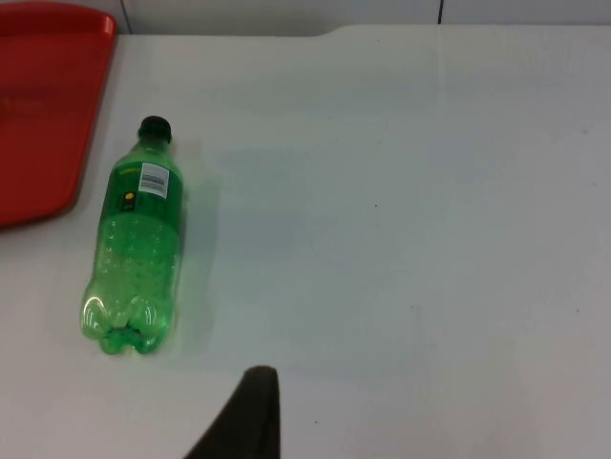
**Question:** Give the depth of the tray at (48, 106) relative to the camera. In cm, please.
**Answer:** about 64.5 cm

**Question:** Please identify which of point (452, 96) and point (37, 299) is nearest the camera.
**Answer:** point (37, 299)

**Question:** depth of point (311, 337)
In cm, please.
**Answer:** about 44.8 cm

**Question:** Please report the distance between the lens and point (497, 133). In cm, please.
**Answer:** about 58.9 cm

